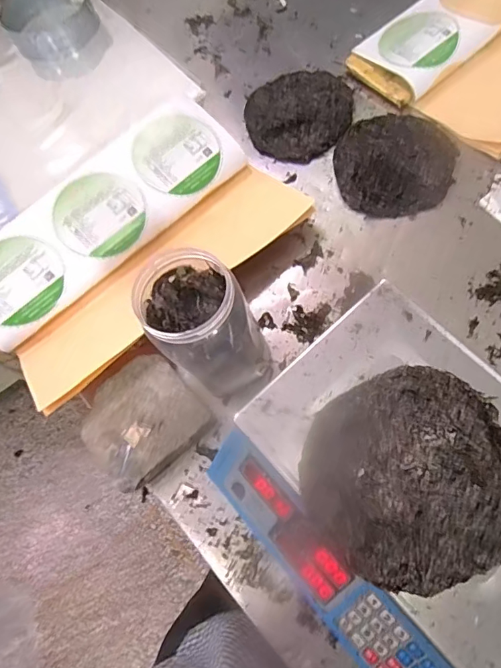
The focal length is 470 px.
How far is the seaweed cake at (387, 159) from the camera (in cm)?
80.2
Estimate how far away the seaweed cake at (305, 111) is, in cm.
85.7
